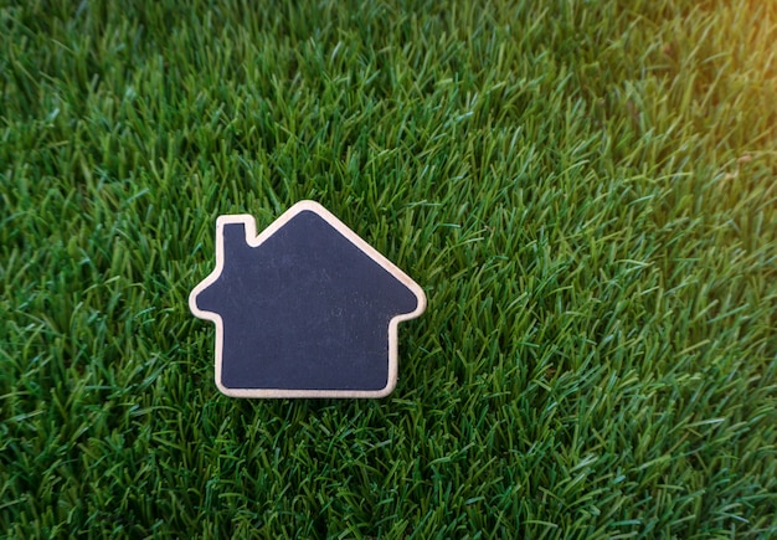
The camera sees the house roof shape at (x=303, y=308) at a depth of 0.449 metres.
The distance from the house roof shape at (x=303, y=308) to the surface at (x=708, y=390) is 0.168 metres.
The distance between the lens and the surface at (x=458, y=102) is 0.511 metres.
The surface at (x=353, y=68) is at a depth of 0.516 metres.
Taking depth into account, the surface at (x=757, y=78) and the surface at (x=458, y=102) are 0.142 metres apart.
